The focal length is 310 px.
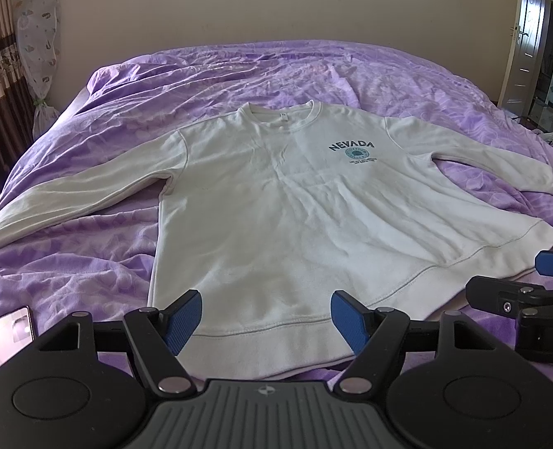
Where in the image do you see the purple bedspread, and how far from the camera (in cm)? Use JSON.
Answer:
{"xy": [223, 70], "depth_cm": 88.3}

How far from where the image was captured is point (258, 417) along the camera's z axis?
0.170 feet

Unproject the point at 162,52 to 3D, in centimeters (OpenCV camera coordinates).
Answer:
(-45.9, -70.5, 105.0)

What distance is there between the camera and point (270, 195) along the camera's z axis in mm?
456

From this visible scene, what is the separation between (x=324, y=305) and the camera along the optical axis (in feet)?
0.93

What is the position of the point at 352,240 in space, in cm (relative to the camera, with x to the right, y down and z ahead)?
(9.4, 1.9, 37.2)

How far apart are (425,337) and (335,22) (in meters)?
2.24

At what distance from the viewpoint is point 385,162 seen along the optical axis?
54.4cm

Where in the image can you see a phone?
(6,338)

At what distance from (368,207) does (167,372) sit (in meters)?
0.40

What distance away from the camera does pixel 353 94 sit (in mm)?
744

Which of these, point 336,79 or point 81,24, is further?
point 81,24

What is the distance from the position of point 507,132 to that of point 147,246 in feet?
2.88

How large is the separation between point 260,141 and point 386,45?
1.97m

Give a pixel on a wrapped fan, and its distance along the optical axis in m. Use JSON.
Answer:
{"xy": [39, 50], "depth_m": 1.240}

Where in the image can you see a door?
(529,30)

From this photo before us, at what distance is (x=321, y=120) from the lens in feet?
2.13

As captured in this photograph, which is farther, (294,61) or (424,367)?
(294,61)

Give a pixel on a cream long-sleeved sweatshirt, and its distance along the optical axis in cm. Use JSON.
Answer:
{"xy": [264, 211], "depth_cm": 42.6}

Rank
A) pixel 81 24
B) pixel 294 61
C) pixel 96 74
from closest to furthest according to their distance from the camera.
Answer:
1. pixel 96 74
2. pixel 294 61
3. pixel 81 24

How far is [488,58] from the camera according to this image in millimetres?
1967

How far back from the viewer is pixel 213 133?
0.59m
